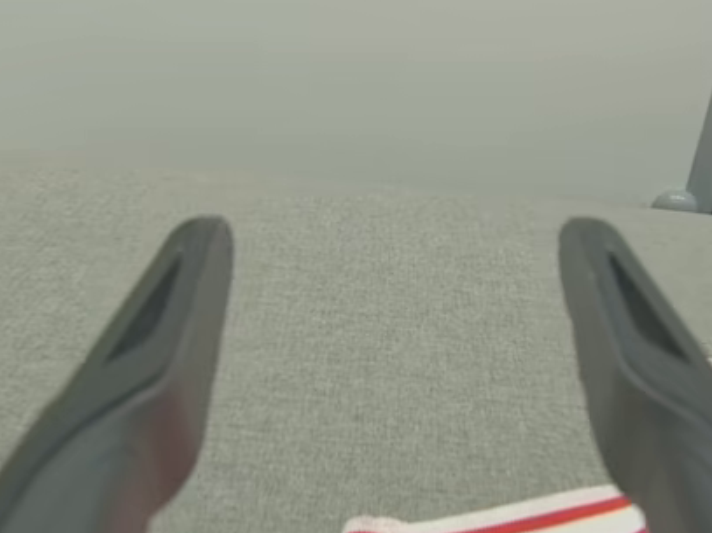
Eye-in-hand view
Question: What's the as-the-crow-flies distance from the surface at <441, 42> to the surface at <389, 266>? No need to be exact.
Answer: roughly 36cm

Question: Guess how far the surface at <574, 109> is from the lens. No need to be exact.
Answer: It's 69cm away.

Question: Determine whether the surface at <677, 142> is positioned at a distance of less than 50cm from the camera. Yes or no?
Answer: no

